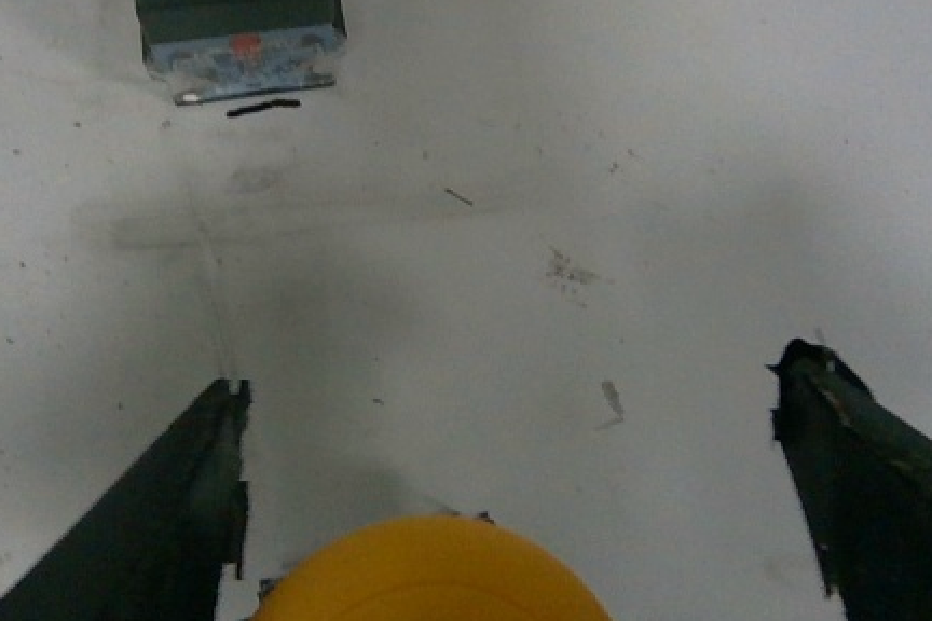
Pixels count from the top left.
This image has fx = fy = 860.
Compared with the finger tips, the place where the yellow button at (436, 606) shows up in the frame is lower.
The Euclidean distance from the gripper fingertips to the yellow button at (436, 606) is 3.0 cm.
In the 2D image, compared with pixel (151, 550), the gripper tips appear higher.
